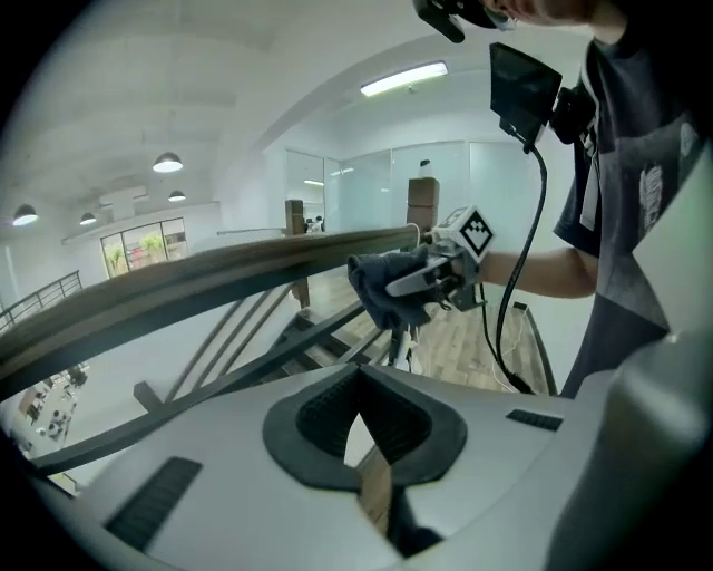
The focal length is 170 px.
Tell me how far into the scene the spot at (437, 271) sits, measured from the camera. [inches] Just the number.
9.0
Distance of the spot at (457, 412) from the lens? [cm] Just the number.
5.3
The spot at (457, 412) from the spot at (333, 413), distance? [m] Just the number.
0.061
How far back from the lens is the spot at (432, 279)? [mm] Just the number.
230
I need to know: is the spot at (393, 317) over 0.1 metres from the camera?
Yes
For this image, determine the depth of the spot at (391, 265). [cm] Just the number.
24.0
